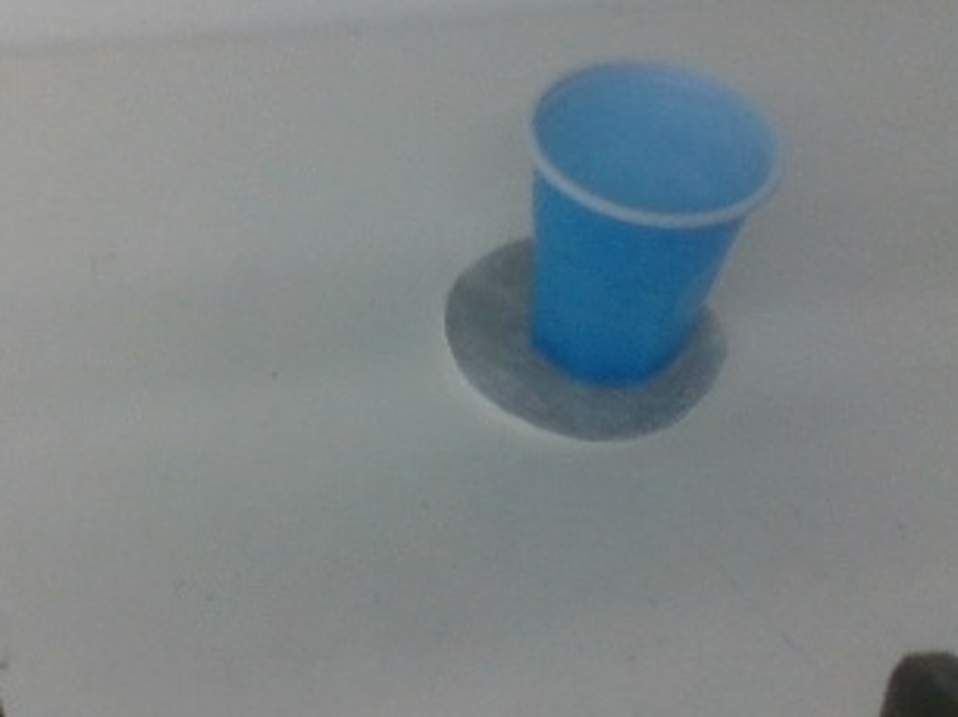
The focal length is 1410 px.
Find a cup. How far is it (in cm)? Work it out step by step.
Location: (652, 142)
Edge pixels: (654, 64), (654, 371)
Size in the image = 371 - 64 = 307 px
Real size ~ 9.2 cm
Distance from the camera = focal length * real size / size in the image = 1410 * 9.2 / 307 = 42.3 cm
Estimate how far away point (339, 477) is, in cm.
41.4
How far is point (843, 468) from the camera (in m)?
0.428
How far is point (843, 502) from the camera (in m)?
0.419
